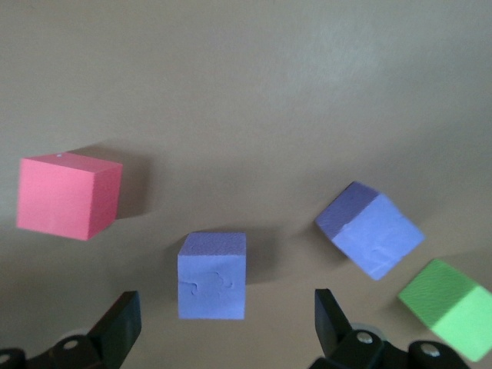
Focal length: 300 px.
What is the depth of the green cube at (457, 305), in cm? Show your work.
Actual size ≈ 6.0 cm
Endpoints: (435, 334), (476, 282)
Apparent size = √((476 - 435)² + (334 - 282)²) = 66 px
Distance from the camera = focal length · actual size / apparent size = 300 · 6.0 / 66 = 27.3 cm
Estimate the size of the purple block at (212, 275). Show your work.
Actual size ≈ 8.2 cm
Endpoints: (212, 232), (212, 319)
Apparent size = 319 - 232 = 87 px
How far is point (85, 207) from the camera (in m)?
0.242
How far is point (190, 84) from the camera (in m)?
0.282
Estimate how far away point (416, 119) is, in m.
0.292
